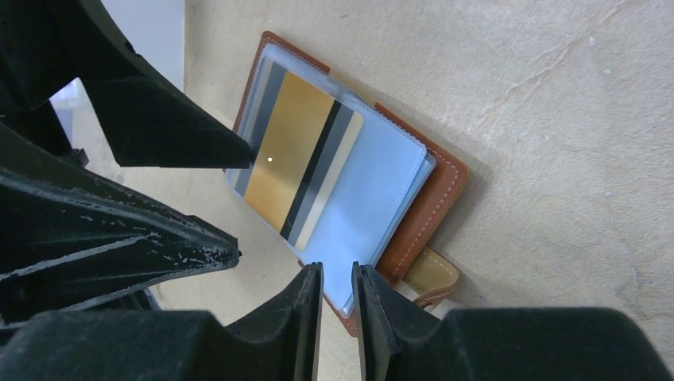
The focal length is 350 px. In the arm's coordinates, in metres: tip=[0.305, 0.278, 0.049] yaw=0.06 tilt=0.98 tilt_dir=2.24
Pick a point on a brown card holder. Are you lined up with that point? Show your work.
Brown card holder: at (410, 261)
Where the gripper would land if lowered vertically: (363, 249)
Error right in the picture ~ 0.022 m
Error up in the picture ~ -0.003 m
Picture right, in the arm's axes = (cos(yaw), sin(yaw)) = (cos(0.06), sin(0.06)) = (0.998, 0.060)
Picture up, in the arm's axes = (-sin(yaw), cos(yaw)) = (-0.060, 0.998)
Move = error right * picture right + error up * picture up = 0.022 * (0.998, 0.060) + (-0.003) * (-0.060, 0.998) = (0.022, -0.002) m
Goal = tip + move = (0.305, 0.278) + (0.022, -0.002) = (0.327, 0.276) m
Length of the move = sqrt(0.022**2 + (-0.002)**2) = 0.022 m
Lined up (within 0.02 m)? 0.022 >= 0.02, so no
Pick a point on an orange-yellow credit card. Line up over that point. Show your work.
Orange-yellow credit card: at (300, 128)
Where the gripper would land if lowered vertically: (363, 249)
Error right in the picture ~ -0.040 m
Error up in the picture ~ 0.059 m
Picture right, in the arm's axes = (cos(yaw), sin(yaw)) = (cos(0.06), sin(0.06)) = (0.998, 0.060)
Picture up, in the arm's axes = (-sin(yaw), cos(yaw)) = (-0.060, 0.998)
Move = error right * picture right + error up * picture up = -0.040 * (0.998, 0.060) + 0.059 * (-0.060, 0.998) = (-0.043, 0.056) m
Goal = tip + move = (0.305, 0.278) + (-0.043, 0.056) = (0.262, 0.334) m
Length of the move = sqrt((-0.043)**2 + 0.056**2) = 0.071 m
Lined up already (within 0.02 m)? 0.071 >= 0.02, so no
